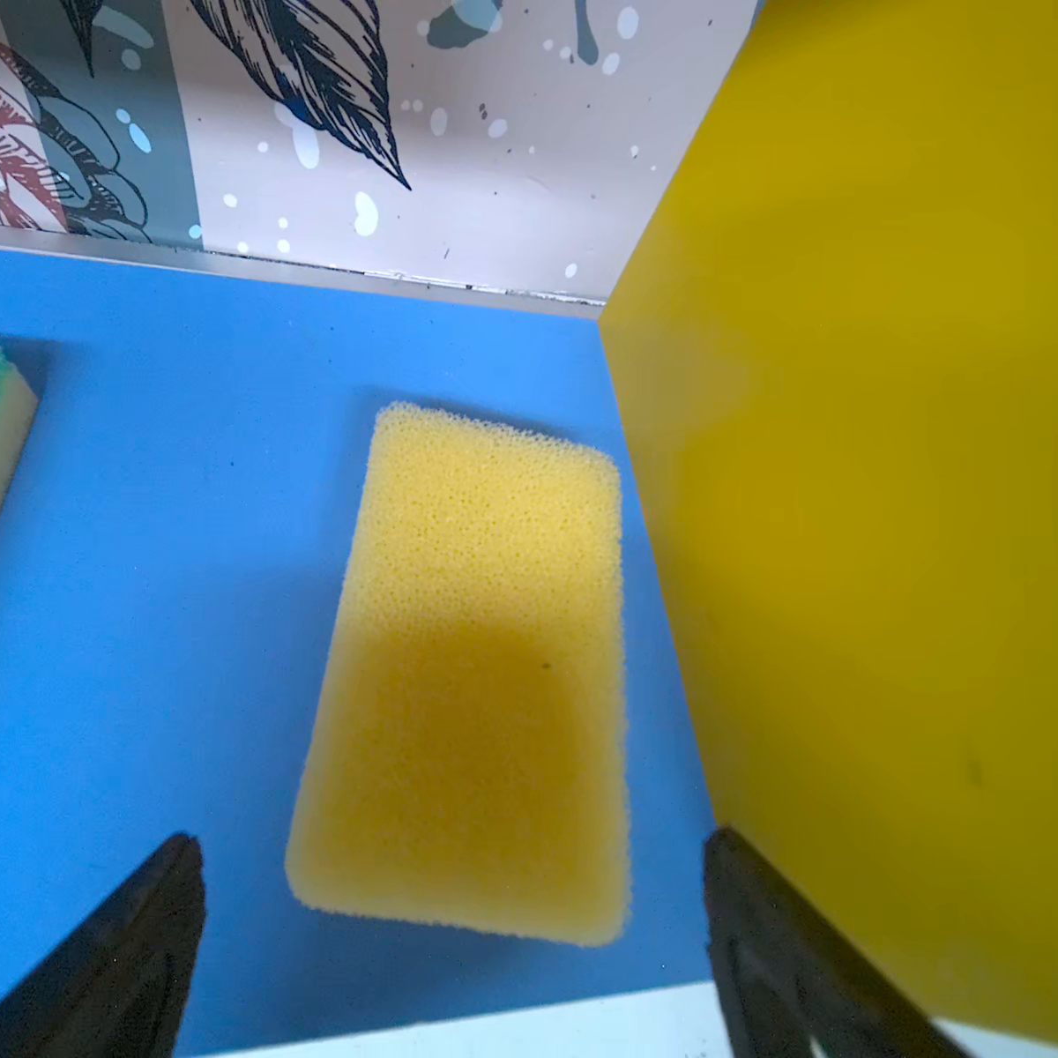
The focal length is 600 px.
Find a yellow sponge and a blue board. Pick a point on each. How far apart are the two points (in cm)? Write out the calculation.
Yellow sponge: at (473, 659), depth ≈ 13.8 cm
Blue board: at (162, 549), depth ≈ 15.8 cm
Gap in the image plane ≈ 8.5 cm
Depth gap = 15.8 − 13.8 = 2.0 cm
Straight-line distance = √(gap in the image plane² + depth gap²) = √(8.5² + 2.0²) = 8.7 cm
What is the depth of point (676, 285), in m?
0.183
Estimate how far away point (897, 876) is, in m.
0.108
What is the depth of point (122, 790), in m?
0.132
